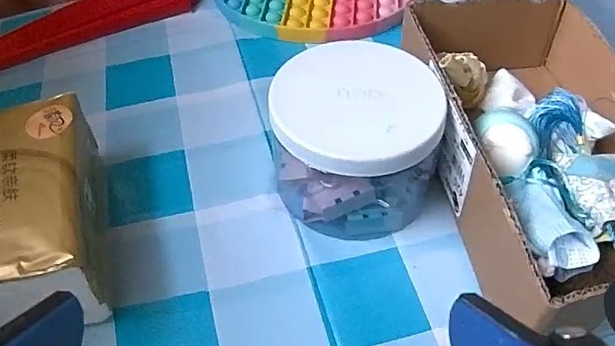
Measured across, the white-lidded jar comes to 8.6 centimetres.
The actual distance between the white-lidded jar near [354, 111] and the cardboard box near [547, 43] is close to 20.9 centimetres.
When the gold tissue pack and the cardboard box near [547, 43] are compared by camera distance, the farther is the cardboard box.
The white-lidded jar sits 29.6 centimetres from the camera.
